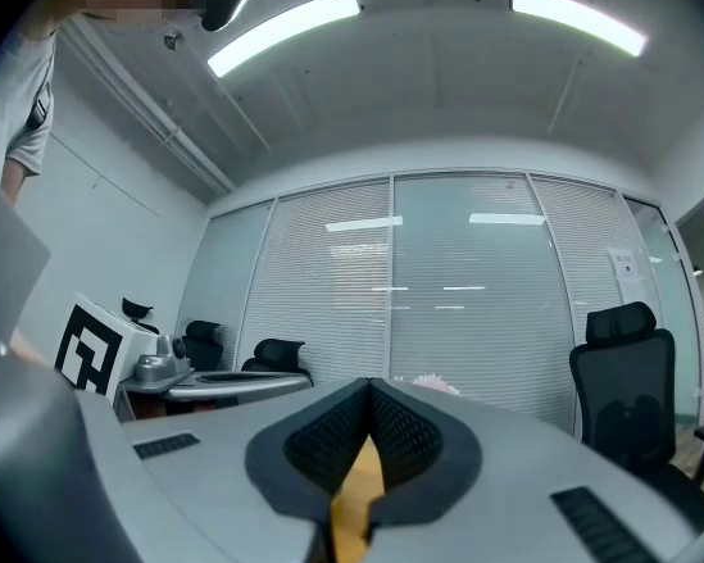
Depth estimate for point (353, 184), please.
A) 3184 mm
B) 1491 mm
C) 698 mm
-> B
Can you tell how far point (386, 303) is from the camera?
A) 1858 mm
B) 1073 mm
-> B
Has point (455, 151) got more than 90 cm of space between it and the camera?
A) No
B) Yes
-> B
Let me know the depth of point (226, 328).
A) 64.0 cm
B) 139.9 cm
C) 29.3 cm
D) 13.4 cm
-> B
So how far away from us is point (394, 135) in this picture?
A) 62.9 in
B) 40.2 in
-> A
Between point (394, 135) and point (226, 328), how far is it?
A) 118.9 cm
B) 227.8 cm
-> B
